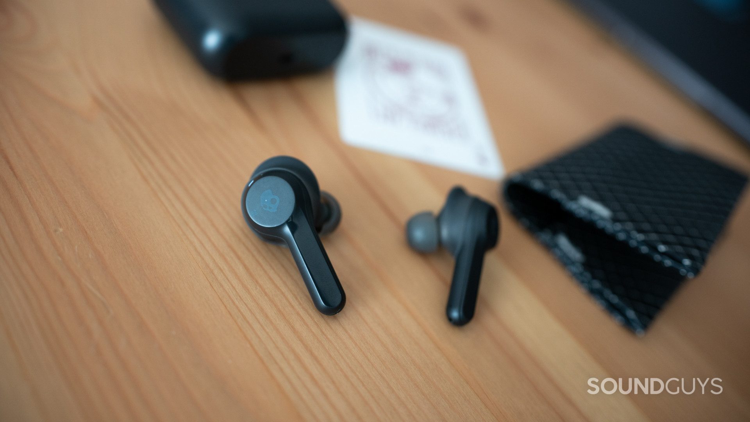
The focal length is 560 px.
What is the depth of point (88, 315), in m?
0.12
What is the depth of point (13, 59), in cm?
15.7
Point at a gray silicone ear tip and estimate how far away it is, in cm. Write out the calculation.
Position in the image: (329, 213)
Endpoints: (328, 193), (330, 232)
Span in pixels = sqrt((330 - 328)^2 + (232 - 193)^2) = 39 px
Real span: about 1.1 cm
Distance from the camera = focal length * real span / span in pixels = 560 * 1.1 / 39 = 15.8 cm
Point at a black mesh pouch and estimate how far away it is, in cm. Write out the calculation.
Position in the image: (627, 218)
Endpoints: (506, 202), (722, 227)
Span in pixels = sqrt((722 - 506)^2 + (227 - 202)^2) = 217 px
Real span: about 7.0 cm
Distance from the camera = focal length * real span / span in pixels = 560 * 7.0 / 217 = 18.1 cm
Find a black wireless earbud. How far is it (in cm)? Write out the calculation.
Position in the image: (296, 222)
Endpoints: (266, 161), (338, 311)
Span in pixels = sqrt((338 - 266)^2 + (311 - 161)^2) = 166 px
Real span: about 4.1 cm
Distance from the camera = focal length * real span / span in pixels = 560 * 4.1 / 166 = 13.8 cm
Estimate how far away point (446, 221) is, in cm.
15.9
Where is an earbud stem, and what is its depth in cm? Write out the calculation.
Position in the image: (314, 264)
Endpoints: (292, 213), (335, 313)
Span in pixels = sqrt((335 - 292)^2 + (313 - 213)^2) = 109 px
Real span: about 2.6 cm
Distance from the camera = focal length * real span / span in pixels = 560 * 2.6 / 109 = 13.4 cm
